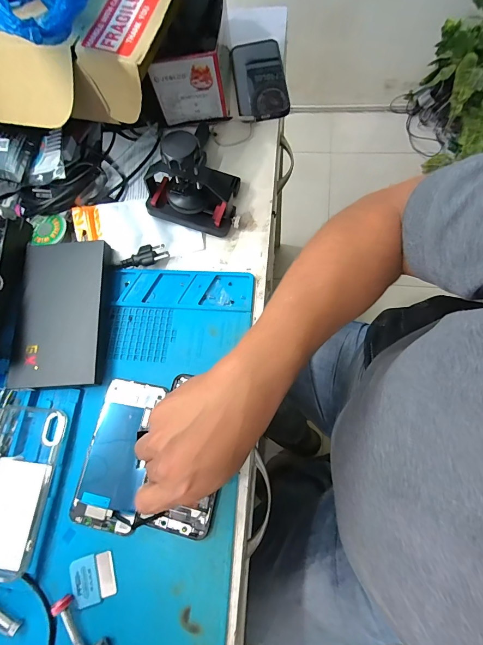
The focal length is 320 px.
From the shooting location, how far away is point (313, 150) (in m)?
1.360

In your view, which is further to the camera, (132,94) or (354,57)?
(354,57)

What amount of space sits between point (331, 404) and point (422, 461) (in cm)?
26.8

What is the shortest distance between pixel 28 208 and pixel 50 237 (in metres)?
0.051

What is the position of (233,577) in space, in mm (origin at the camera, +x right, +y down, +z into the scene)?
(-7, 238, 296)

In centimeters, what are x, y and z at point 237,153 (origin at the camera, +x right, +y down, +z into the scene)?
(-0.6, -24.7, 46.2)

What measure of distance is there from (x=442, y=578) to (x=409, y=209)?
0.289 meters

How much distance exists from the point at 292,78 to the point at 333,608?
1710 mm

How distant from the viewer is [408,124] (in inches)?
51.46

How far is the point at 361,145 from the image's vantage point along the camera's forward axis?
4.404ft

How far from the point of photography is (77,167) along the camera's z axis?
450 mm

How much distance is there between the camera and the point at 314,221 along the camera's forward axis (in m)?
1.305

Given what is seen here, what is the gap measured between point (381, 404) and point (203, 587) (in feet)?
0.789

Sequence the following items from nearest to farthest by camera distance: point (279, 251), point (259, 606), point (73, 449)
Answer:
point (73, 449)
point (259, 606)
point (279, 251)

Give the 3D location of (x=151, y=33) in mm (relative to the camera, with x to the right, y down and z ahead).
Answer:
(-82, -264, 289)

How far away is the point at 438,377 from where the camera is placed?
249 mm

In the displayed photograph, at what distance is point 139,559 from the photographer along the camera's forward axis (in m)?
0.305

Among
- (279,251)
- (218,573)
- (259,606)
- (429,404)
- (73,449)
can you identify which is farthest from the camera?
(279,251)

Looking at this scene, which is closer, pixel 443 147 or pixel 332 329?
pixel 332 329

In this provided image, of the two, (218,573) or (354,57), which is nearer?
(218,573)

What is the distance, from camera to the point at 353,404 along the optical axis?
1.227 ft

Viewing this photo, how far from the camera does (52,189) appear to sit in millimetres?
425

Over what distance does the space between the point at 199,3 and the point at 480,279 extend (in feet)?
1.732
